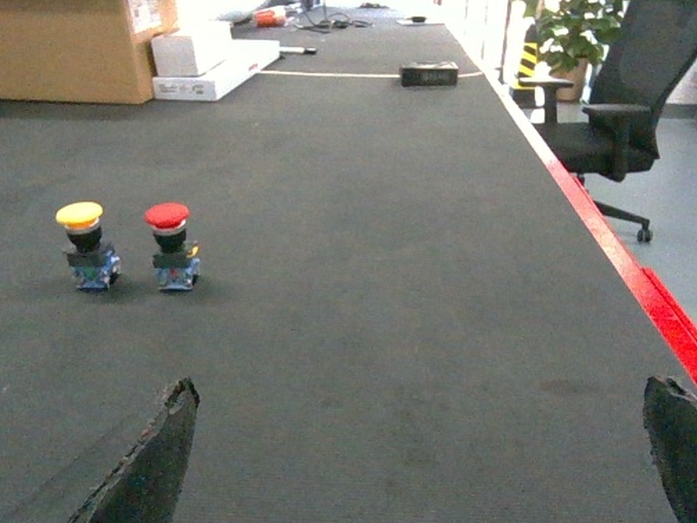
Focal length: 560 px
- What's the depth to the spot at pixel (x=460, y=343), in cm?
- about 47.1 cm
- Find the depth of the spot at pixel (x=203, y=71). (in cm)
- about 120.7 cm
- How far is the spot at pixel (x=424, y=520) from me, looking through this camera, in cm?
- about 32.3 cm
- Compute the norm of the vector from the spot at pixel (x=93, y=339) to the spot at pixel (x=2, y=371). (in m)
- about 0.069 m
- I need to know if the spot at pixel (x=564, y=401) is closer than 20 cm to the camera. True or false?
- false
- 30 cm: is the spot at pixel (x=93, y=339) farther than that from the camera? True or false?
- true
